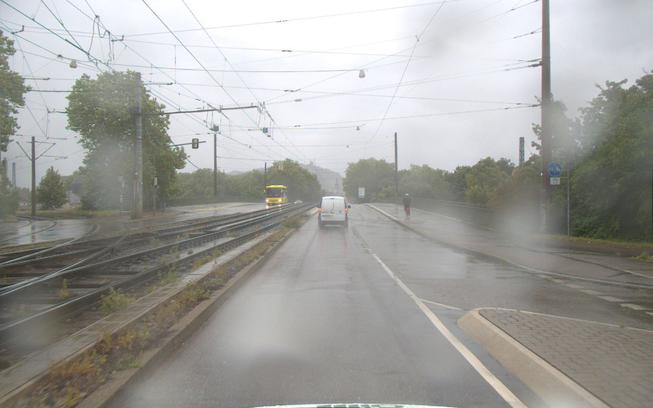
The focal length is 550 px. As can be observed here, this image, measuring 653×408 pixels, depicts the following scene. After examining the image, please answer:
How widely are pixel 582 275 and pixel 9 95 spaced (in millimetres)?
41834

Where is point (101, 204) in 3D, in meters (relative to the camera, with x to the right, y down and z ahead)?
(-23.50, 0.34, 56.07)

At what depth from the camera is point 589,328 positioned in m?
6.16

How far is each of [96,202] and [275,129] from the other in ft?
97.4

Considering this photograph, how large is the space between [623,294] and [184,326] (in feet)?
24.9

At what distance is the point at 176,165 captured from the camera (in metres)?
61.9

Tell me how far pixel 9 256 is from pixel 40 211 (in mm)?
64941

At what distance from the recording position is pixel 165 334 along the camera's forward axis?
5.68 metres

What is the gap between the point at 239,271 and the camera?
11.3 metres

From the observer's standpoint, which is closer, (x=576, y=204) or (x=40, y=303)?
(x=40, y=303)

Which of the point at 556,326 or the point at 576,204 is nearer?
the point at 556,326

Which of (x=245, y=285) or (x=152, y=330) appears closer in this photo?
(x=152, y=330)

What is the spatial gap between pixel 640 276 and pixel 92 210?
57053 millimetres

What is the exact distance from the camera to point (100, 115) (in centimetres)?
5435

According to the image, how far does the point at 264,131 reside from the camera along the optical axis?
3636 cm

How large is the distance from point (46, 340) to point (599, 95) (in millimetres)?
28697

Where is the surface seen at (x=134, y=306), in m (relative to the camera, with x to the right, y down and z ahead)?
(-2.52, 1.29, 7.02)

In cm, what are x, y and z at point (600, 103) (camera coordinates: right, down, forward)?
(1339, -463, 2737)

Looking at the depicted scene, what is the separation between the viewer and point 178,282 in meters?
9.13

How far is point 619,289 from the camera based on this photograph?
1019 cm

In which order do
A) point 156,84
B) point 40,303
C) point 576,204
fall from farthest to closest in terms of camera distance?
1. point 576,204
2. point 156,84
3. point 40,303

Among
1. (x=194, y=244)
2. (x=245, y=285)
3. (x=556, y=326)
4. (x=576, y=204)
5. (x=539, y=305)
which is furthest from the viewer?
(x=576, y=204)

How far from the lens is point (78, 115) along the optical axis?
200ft
